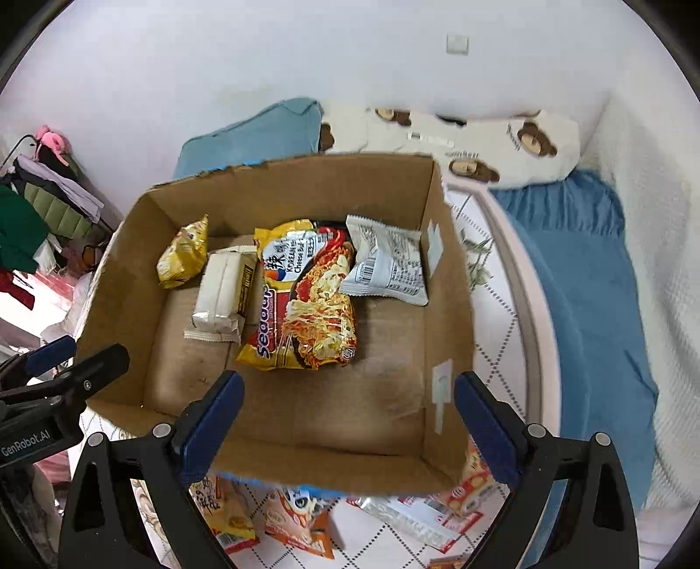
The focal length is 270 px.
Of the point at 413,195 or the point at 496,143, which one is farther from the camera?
the point at 496,143

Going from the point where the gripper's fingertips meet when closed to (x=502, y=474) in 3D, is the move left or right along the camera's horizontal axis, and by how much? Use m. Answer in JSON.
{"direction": "right", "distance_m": 0.047}

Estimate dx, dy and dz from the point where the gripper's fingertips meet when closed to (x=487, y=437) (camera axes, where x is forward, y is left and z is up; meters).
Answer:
(-0.055, -0.046, -0.011)

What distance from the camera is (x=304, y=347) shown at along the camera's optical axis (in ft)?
0.748

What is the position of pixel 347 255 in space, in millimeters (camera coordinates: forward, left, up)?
(260, 0, 40)

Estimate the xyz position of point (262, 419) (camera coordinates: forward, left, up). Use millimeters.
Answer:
(235, 82, -119)

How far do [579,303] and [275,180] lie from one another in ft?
2.694

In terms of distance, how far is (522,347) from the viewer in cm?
23.7

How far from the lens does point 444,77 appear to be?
691 millimetres

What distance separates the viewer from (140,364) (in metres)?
0.249

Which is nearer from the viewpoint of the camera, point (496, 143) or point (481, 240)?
point (481, 240)

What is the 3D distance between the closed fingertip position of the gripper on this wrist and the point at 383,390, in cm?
12.2

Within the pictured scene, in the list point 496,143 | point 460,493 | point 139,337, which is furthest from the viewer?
point 496,143

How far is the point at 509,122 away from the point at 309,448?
3.674 ft

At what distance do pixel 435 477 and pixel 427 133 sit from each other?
1000 millimetres

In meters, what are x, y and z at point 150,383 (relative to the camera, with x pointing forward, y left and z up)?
(0.254, 0.240, -0.105)

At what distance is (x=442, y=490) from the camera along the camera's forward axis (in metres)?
0.113

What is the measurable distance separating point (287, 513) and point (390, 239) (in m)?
0.287

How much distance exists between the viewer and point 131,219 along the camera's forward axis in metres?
0.235

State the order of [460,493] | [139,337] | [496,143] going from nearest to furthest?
[460,493], [139,337], [496,143]

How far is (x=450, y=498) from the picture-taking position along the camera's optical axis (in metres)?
0.193

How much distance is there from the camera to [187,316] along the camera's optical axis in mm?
286

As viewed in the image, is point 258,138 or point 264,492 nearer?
point 264,492

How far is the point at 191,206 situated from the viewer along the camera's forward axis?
27.3cm

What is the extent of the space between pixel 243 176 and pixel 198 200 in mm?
74

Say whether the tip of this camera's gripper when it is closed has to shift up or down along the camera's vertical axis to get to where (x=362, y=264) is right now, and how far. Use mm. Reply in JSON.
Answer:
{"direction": "up", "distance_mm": 64}

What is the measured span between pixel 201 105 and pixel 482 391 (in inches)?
51.55
